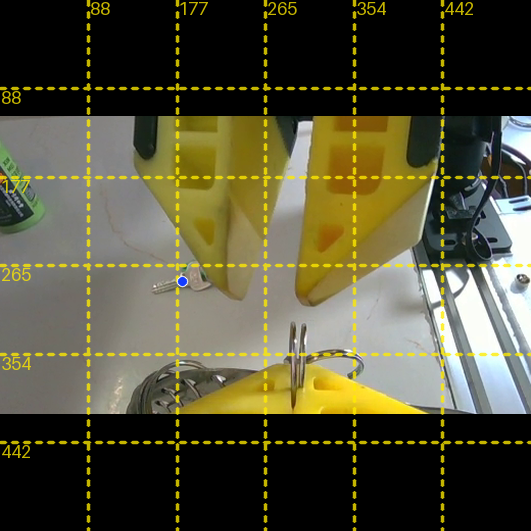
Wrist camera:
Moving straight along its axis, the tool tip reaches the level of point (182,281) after two hundred twenty-one millimetres.
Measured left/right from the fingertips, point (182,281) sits ninety-three millimetres to the left.
